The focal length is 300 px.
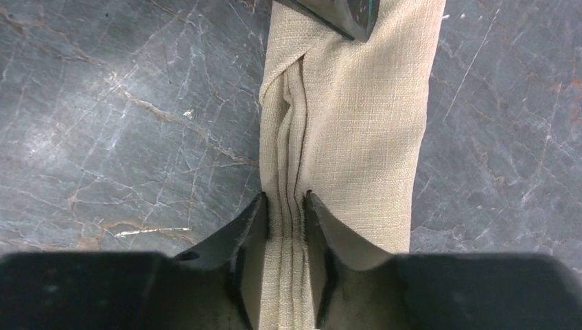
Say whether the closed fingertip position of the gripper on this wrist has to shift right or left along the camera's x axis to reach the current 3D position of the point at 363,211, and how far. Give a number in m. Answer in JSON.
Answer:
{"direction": "right", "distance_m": 0.042}

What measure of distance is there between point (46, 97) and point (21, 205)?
0.05 metres

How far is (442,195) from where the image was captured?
7.31 inches

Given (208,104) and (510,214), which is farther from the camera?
(510,214)

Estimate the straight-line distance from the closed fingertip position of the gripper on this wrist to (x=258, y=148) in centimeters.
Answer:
2.9

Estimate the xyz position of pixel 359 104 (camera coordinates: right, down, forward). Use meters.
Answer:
(0.036, -0.031, 0.150)

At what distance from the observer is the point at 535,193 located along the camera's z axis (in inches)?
8.17

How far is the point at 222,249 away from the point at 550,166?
0.785 feet

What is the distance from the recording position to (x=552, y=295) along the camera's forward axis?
0.103ft

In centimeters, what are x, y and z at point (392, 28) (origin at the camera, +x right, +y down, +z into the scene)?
(5.0, -6.6, 14.2)

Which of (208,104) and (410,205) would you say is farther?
(410,205)

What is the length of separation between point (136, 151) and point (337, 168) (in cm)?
9.7

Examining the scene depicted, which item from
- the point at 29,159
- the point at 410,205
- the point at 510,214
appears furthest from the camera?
the point at 510,214

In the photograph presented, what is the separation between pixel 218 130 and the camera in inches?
5.59

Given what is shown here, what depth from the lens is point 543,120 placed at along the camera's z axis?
0.20 metres

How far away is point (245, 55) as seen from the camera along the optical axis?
0.455 ft

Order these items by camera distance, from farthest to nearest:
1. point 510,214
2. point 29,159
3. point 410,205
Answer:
1. point 510,214
2. point 410,205
3. point 29,159

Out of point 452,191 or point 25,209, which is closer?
point 25,209

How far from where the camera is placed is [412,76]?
14.7 cm

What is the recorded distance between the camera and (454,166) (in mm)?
184

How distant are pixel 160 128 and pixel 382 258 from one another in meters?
0.11

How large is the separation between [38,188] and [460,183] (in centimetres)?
22.6

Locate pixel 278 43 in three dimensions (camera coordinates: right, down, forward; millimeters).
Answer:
(-5, -56, 135)

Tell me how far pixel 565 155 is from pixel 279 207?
0.691 ft

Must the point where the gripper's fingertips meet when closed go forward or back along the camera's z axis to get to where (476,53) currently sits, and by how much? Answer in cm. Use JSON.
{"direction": "forward", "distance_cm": 2.3}

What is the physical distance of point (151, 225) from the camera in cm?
14.2

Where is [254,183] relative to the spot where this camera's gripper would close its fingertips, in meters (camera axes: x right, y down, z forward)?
(-0.016, -0.008, 0.002)
